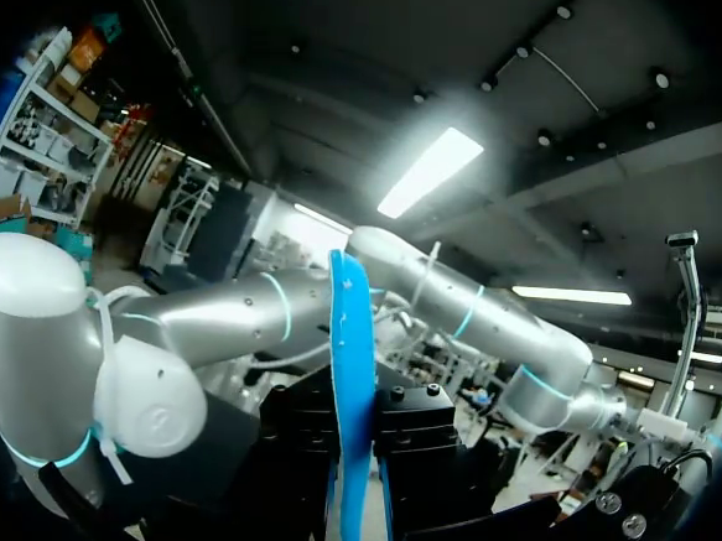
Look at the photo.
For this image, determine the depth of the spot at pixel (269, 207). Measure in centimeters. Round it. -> 493 centimeters
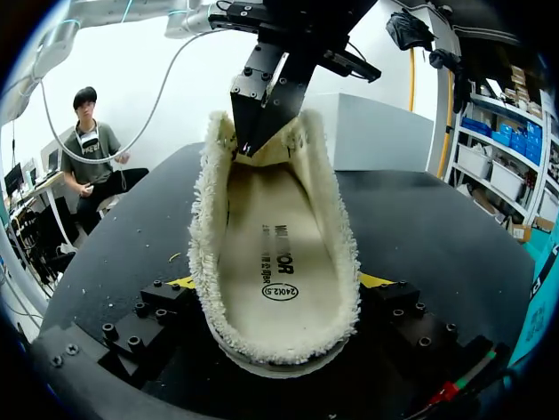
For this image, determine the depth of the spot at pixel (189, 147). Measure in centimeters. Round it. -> 54 centimeters
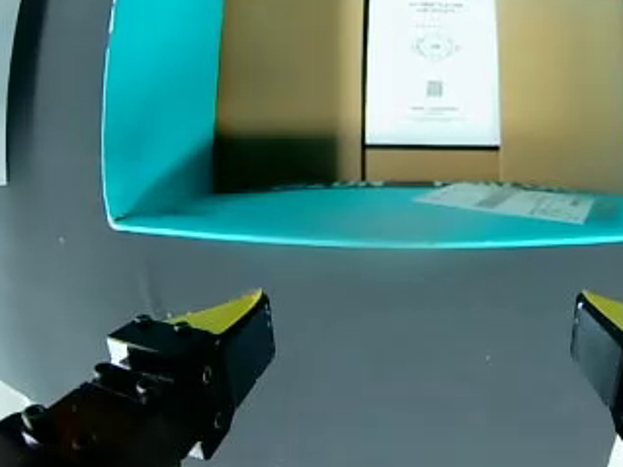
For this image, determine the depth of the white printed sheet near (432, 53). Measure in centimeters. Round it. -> 31 centimeters
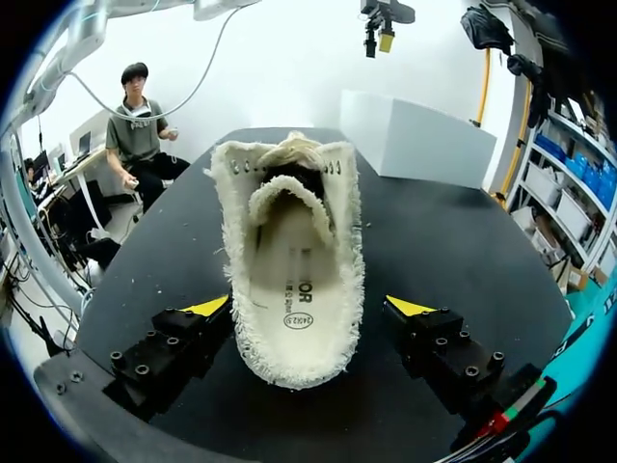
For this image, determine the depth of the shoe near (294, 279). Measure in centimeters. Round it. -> 13 centimeters
